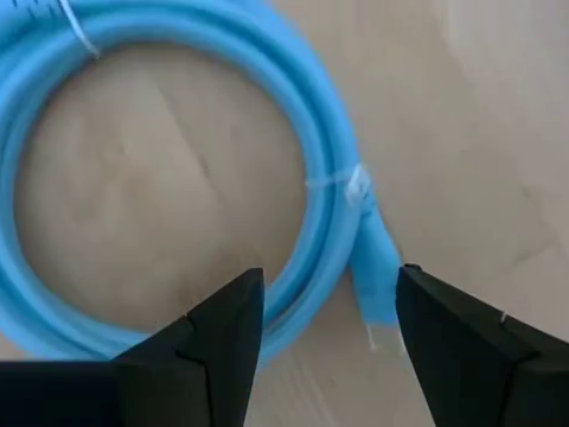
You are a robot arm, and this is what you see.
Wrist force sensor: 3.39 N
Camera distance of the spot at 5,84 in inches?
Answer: Roughly 4.4 in.
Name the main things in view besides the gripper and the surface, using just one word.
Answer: Tubing
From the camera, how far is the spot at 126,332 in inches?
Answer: Approximately 4.6 in.
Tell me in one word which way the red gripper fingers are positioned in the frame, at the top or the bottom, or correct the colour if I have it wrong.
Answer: Black
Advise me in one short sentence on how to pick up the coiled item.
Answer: Grip a bundled section of the coil gently so that the ties stay in place and it doesn't unwind.
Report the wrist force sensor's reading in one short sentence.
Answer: The wrist force sensor reads 3.39 N.
